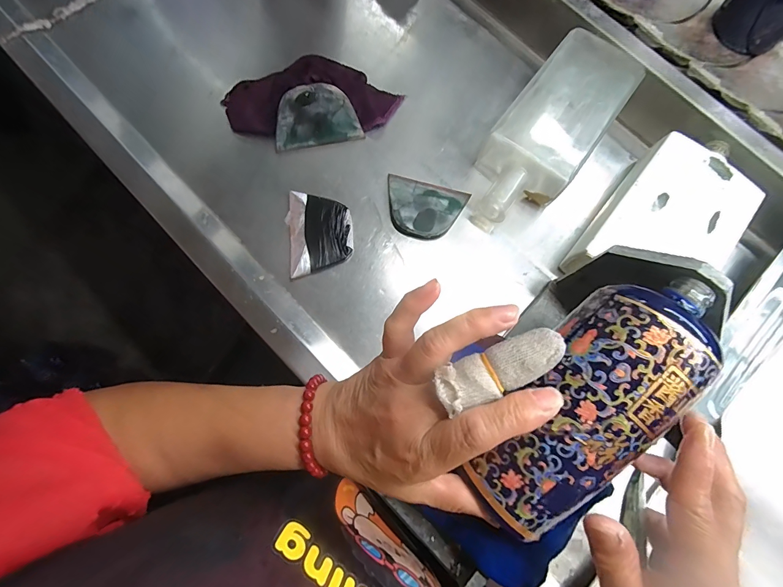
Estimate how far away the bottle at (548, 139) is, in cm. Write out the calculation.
Edges: (609, 44), (481, 226)
True size ≈ 22.9 cm
Size in the image = sqrt((609 - 481)^2 + (226 - 44)^2) = 223 px
Focal length ≈ 360 px
Depth = focal length * true size / size in the image = 360 * 22.9 / 223 = 37.0 cm
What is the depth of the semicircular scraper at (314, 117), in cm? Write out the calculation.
Edges: (275, 134), (364, 134)
True size ≈ 9.1 cm
Size in the image = 364 - 275 = 89 px
Depth = focal length * true size / size in the image = 360 * 9.1 / 89 = 36.8 cm
